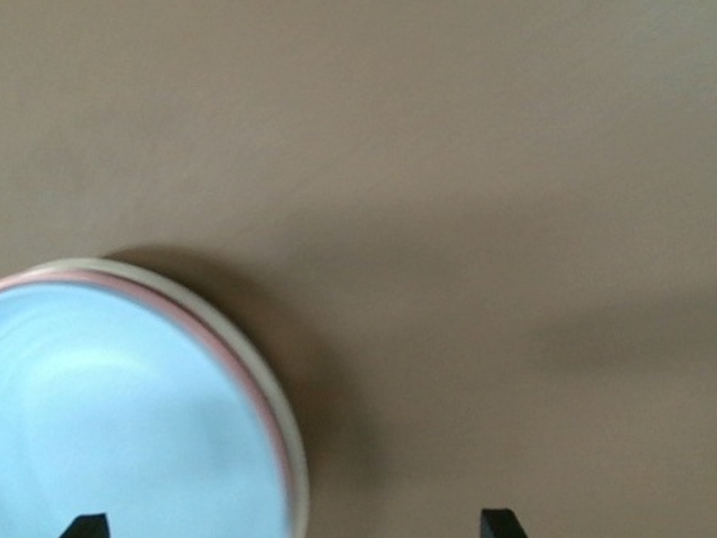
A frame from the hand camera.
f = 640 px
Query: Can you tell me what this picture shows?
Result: It's a slightly blurry view of a stack of round plates, with a light blue one on top and pink and beige rims beneath, on a plain brown surface, with two dark gripper tips at the bottom edge.
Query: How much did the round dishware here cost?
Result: I can't tell its price from the photo.
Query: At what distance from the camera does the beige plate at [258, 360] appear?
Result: Around 27 cm.
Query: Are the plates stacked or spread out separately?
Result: Stacked together.
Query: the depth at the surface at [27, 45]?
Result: That's 29 cm.
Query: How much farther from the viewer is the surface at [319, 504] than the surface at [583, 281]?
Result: Roughly 5 cm.
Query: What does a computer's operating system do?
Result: It manages the computer's hardware and lets other programs run on it.
